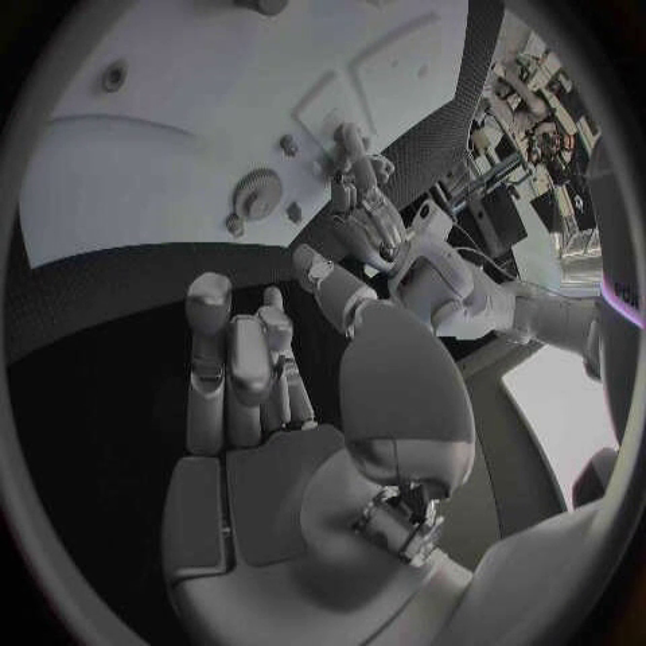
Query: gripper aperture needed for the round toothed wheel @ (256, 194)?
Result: 5.8 cm
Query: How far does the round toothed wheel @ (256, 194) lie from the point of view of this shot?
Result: 17.1 cm
